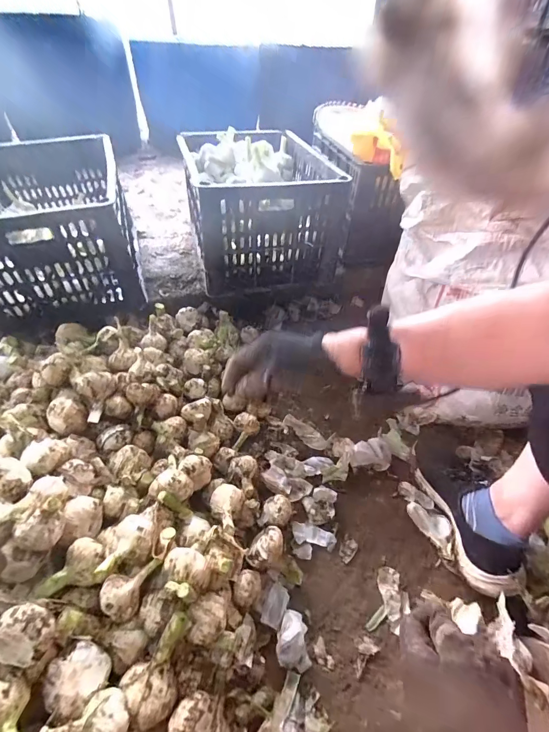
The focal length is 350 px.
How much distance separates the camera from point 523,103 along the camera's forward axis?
3.039 feet

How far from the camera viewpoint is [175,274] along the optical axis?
81.3cm

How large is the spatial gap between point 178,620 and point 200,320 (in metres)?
0.544

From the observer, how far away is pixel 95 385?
52.4 cm

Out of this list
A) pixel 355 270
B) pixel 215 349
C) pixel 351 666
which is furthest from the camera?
pixel 355 270

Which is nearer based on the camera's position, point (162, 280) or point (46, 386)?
point (46, 386)

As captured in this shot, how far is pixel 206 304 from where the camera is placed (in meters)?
0.807

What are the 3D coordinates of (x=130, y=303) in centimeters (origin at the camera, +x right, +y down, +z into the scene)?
(-30.1, -13.0, 72.8)

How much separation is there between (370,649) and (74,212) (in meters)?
0.773

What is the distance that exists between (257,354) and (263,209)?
380 millimetres

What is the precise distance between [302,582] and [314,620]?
45mm

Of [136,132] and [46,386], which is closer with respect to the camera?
[46,386]

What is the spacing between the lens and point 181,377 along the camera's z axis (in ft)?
2.207

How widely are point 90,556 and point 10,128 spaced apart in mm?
1840

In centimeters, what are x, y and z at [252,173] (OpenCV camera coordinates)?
(-5.3, -46.2, 83.3)

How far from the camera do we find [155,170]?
1.350 metres

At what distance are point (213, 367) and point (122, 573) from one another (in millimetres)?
384

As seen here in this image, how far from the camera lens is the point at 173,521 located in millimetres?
461

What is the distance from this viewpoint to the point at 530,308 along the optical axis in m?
0.286

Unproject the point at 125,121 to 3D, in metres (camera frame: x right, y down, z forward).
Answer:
(-0.669, -1.098, 1.563)

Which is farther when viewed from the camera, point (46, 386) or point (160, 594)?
point (46, 386)

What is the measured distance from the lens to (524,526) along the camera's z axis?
456mm

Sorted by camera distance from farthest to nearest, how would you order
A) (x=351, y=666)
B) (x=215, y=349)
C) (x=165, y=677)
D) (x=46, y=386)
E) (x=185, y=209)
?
(x=185, y=209) → (x=215, y=349) → (x=46, y=386) → (x=351, y=666) → (x=165, y=677)
